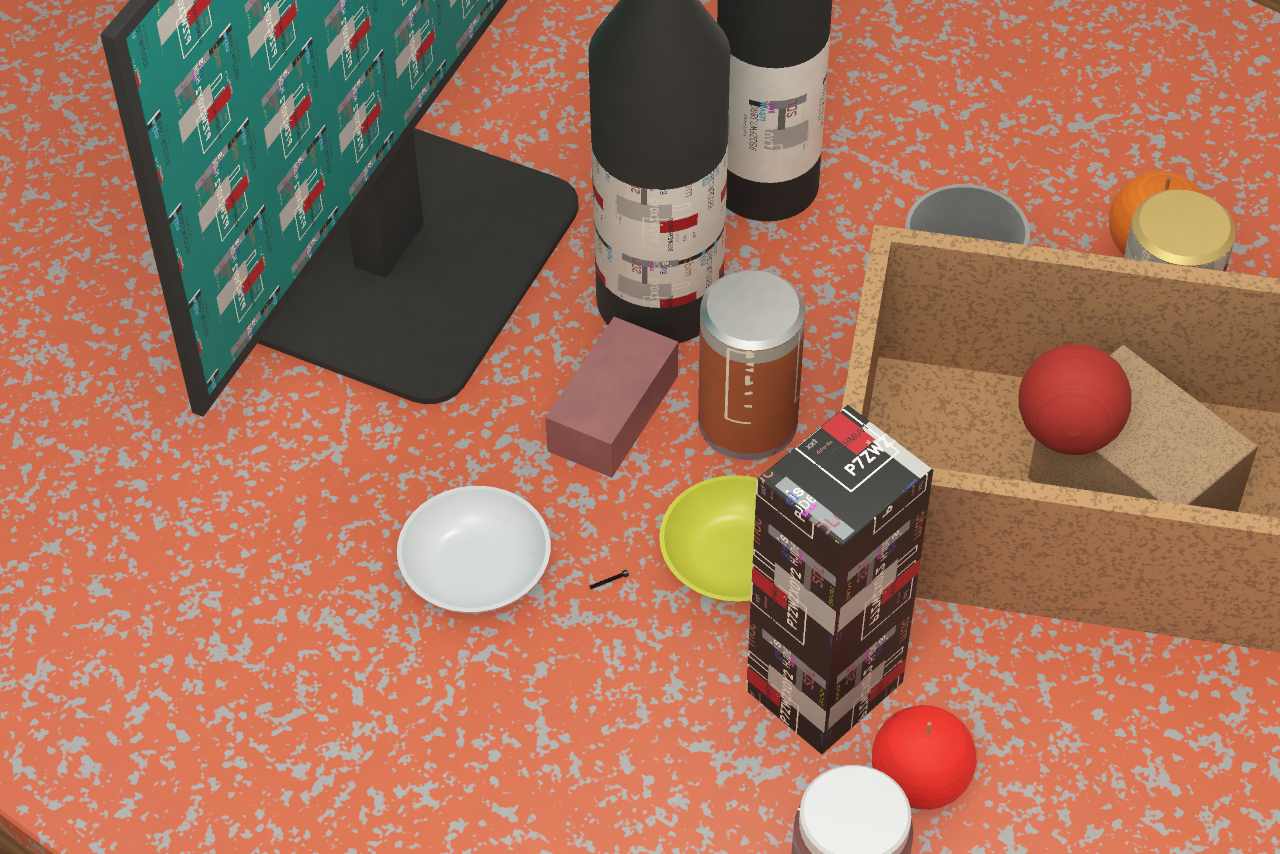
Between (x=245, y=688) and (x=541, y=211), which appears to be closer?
(x=245, y=688)

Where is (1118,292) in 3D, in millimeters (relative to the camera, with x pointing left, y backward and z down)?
(-306, -1594, -86)

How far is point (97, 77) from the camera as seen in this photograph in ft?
6.11

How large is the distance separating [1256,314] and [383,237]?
0.58 metres

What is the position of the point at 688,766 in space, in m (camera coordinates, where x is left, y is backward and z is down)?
(-0.029, -1.500, 0.204)

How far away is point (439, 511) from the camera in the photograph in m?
1.60

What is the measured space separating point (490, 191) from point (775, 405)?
0.31m

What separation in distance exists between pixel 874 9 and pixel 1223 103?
0.889ft

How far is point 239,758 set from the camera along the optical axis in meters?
1.51

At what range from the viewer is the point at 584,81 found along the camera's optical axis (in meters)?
1.86

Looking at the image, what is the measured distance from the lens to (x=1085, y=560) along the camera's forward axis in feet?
4.95

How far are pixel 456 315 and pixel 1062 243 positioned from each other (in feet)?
1.41

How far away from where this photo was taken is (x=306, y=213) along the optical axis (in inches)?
60.86

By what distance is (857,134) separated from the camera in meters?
1.82

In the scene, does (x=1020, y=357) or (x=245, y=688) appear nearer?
(x=245, y=688)

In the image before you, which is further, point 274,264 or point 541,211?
point 541,211

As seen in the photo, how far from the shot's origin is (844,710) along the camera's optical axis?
148.6 centimetres
